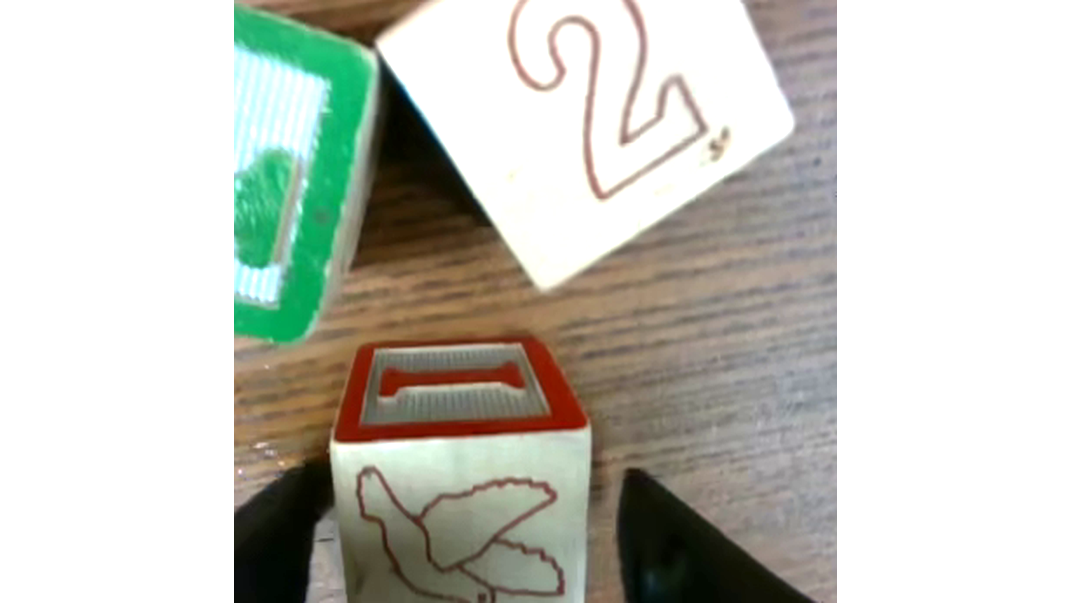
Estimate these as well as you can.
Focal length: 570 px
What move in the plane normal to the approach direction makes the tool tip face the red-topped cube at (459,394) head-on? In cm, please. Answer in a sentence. Slide 0.1 cm left and 2.6 cm up.
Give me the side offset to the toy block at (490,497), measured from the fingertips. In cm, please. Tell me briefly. Probably 0.3 cm right.
